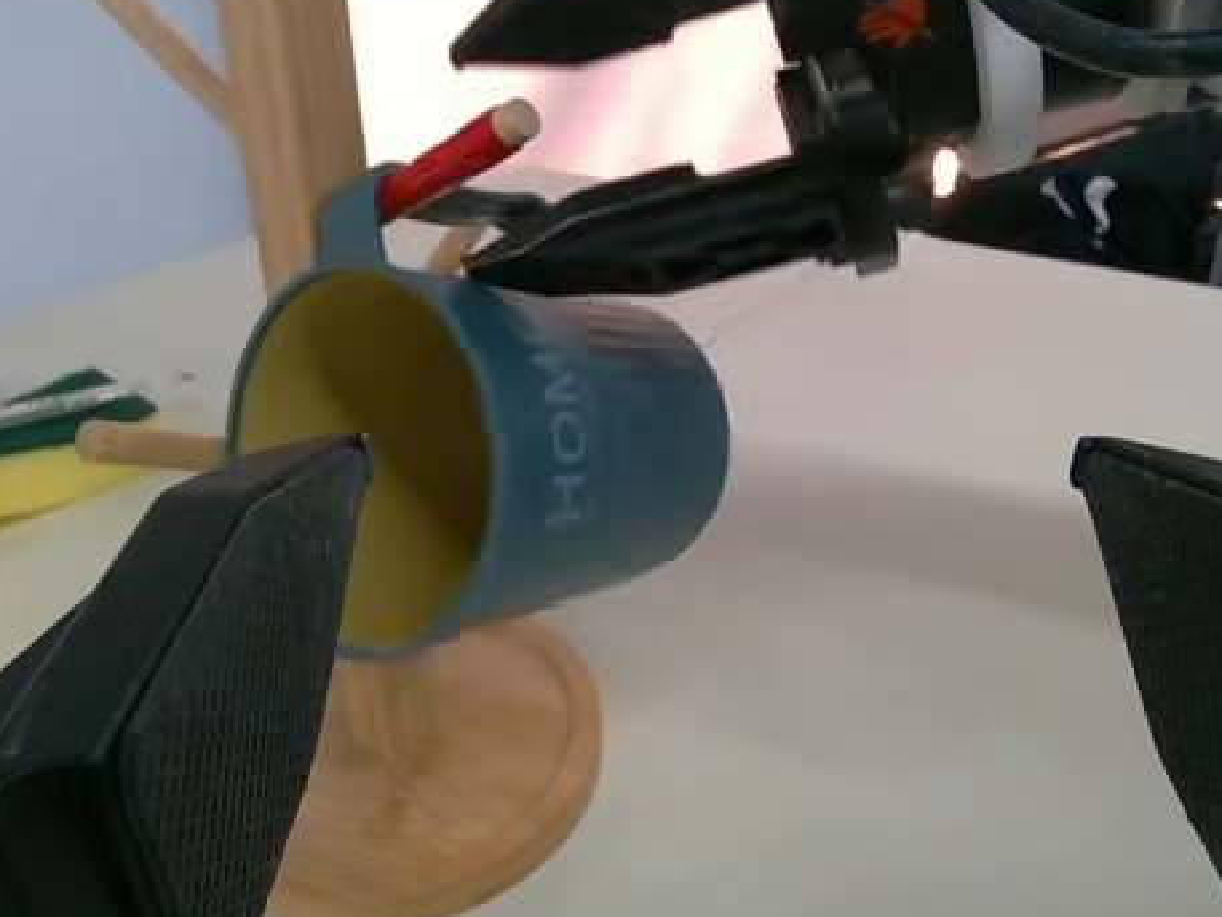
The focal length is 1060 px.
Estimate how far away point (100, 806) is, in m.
0.059
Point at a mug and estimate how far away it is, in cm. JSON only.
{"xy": [552, 431], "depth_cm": 19.6}
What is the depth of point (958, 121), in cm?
20.6
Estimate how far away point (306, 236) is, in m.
0.237
